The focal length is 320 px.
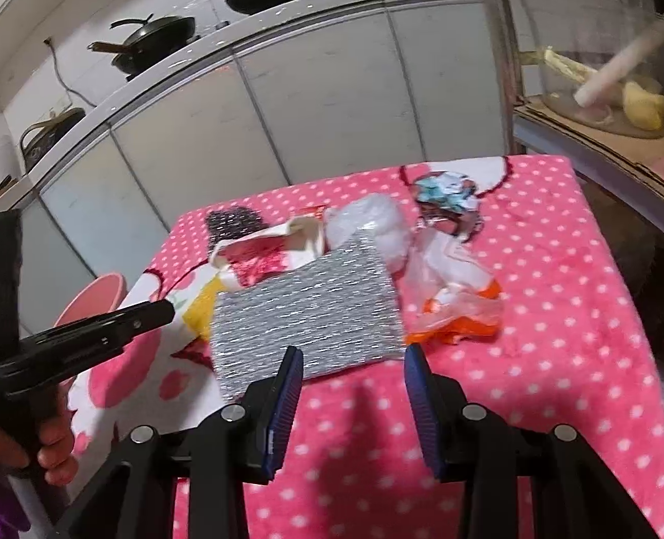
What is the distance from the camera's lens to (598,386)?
0.374ft

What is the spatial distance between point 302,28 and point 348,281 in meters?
0.715

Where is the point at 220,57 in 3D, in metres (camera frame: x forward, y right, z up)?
(0.609, -0.281, 0.514)

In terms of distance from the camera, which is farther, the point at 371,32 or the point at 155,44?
the point at 155,44

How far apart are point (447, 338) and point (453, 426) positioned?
0.351 feet

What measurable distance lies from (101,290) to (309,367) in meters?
0.465

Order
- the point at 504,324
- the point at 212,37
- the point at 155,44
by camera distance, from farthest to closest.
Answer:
the point at 155,44, the point at 212,37, the point at 504,324

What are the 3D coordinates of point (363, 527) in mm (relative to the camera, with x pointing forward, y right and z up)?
(113, 12, -123)

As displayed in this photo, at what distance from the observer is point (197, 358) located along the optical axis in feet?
0.775

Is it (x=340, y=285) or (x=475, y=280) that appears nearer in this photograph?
(x=475, y=280)

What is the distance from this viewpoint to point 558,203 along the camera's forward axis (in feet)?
0.711

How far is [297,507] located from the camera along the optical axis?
130 millimetres

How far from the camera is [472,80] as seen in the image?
28.50 inches

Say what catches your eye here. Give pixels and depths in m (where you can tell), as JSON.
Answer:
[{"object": "clear bag", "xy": [378, 221]}, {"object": "blue-patterned wrapper", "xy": [447, 193], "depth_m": 0.215}, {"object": "silver scouring cloth", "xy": [306, 321], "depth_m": 0.196}, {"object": "pink dotted cloth", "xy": [547, 344], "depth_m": 0.148}]

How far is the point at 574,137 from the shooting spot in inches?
9.57

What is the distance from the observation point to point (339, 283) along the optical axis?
203 millimetres

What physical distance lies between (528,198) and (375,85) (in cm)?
63.8

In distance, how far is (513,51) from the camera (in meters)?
0.286
